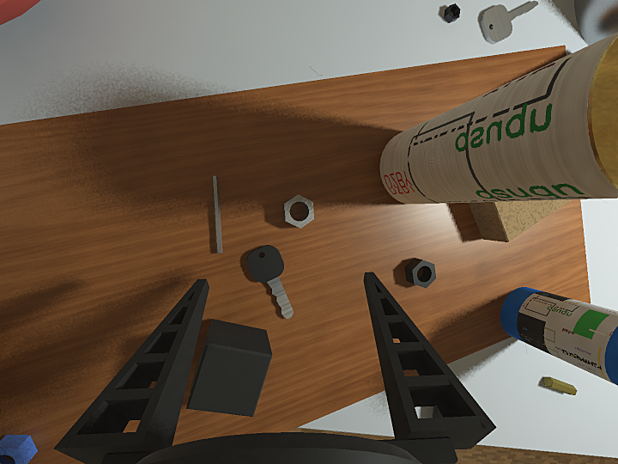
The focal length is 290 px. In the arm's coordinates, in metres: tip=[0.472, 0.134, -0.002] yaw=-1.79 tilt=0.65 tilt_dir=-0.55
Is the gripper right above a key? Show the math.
Key: at (270, 274)
Spot straight below the gripper: (271, 259)
Offset right in the image ≈ -0.001 m
Offset up in the image ≈ -0.010 m
Image right, in the arm's axes = (cos(yaw), sin(yaw)) = (cos(-1.79), sin(-1.79)) = (-0.217, -0.976)
Image up, in the arm's axes = (-sin(yaw), cos(yaw)) = (0.976, -0.217)
Move = offset right × image right + offset up × image up = -0.001 × (-0.217, -0.976) + (-0.010) × (0.976, -0.217) = (-0.010, 0.003) m
Target = tip + move = (0.472, 0.134) + (-0.010, 0.003) = (0.462, 0.137) m
Distance to move = √((-0.010)² + 0.003²) = 0.010 m
Lined up (within 0.02 m)? 0.010 < 0.02, so yes
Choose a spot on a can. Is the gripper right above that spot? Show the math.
Can: at (518, 139)
Spot straight below the gripper: (271, 259)
Offset right in the image ≈ 0.081 m
Offset up in the image ≈ 0.055 m
Image right, in the arm's axes = (cos(yaw), sin(yaw)) = (cos(-1.79), sin(-1.79)) = (-0.217, -0.976)
Image up, in the arm's axes = (-sin(yaw), cos(yaw)) = (0.976, -0.217)
Move = offset right × image right + offset up × image up = 0.081 × (-0.217, -0.976) + 0.055 × (0.976, -0.217) = (0.036, -0.091) m
Target = tip + move = (0.472, 0.134) + (0.036, -0.091) = (0.508, 0.043) m
Distance to move = √(0.036² + (-0.091)²) = 0.098 m
Lined up (within 0.02 m)? 0.098 ≥ 0.02, so no
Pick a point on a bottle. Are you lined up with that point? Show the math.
Bottle: at (565, 329)
Spot straight below the gripper: (271, 259)
Offset right in the image ≈ 0.197 m
Offset up in the image ≈ -0.058 m
Image right, in the arm's axes = (cos(yaw), sin(yaw)) = (cos(-1.79), sin(-1.79)) = (-0.217, -0.976)
Image up, in the arm's axes = (-sin(yaw), cos(yaw)) = (0.976, -0.217)
Move = offset right × image right + offset up × image up = 0.197 × (-0.217, -0.976) + (-0.058) × (0.976, -0.217) = (-0.099, -0.180) m
Target = tip + move = (0.472, 0.134) + (-0.099, -0.180) = (0.373, -0.046) m
Distance to move = √((-0.099)² + (-0.180)²) = 0.205 m
Lined up (within 0.02 m)? 0.205 ≥ 0.02, so no
